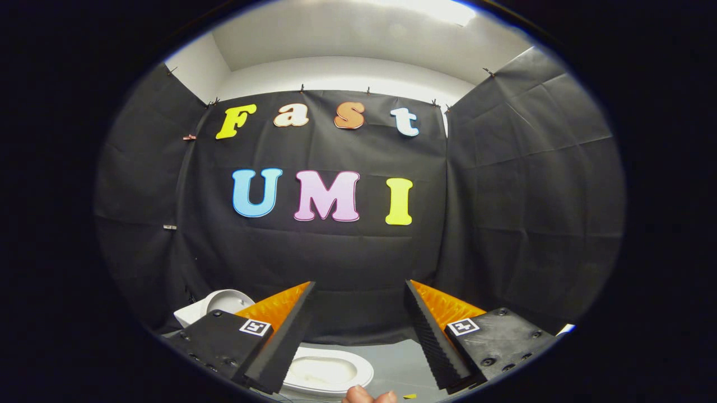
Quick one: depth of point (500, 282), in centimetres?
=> Around 58.9 centimetres.
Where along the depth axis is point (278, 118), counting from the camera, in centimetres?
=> 99.8 centimetres.
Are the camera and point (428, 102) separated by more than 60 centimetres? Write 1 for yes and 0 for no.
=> 1
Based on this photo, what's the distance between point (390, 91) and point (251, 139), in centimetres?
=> I'd say 110.5 centimetres.
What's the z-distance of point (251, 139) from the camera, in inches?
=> 37.2 inches or so.
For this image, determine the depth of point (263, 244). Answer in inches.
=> I'd estimate 34.3 inches.
